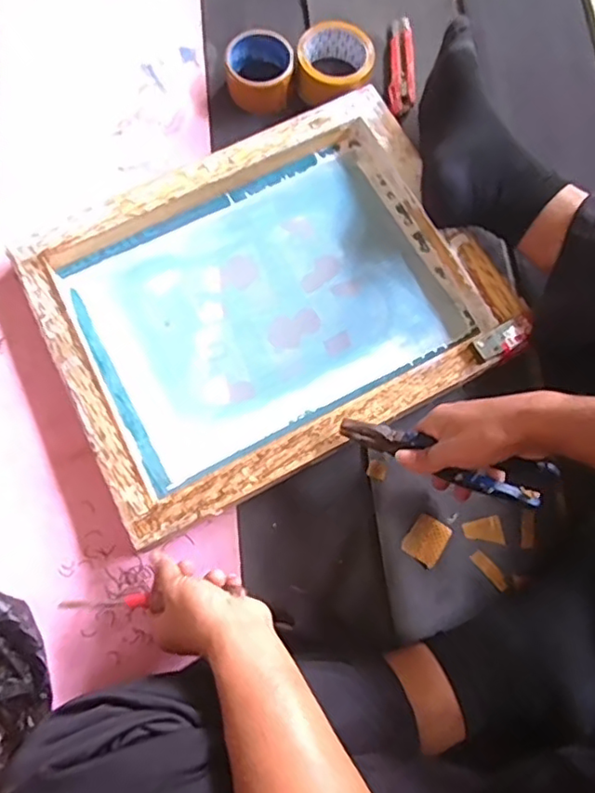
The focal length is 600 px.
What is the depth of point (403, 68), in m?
0.78
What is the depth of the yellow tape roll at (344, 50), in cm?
76.4
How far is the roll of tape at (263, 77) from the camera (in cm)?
76.4
